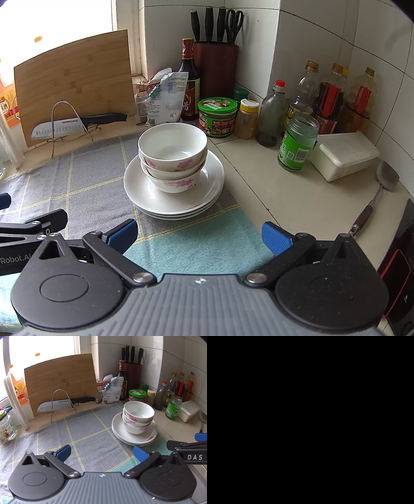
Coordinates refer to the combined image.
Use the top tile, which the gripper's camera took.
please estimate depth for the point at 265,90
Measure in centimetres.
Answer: 44.0 cm
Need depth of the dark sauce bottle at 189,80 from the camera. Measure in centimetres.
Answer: 46.5 cm
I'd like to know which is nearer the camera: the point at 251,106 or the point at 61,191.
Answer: the point at 61,191
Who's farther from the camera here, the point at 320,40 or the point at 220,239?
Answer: the point at 320,40
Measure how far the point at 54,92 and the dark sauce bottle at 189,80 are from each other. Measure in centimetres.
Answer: 37.1 cm
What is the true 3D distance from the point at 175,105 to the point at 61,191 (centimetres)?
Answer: 36.1 cm
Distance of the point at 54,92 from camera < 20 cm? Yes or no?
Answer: no
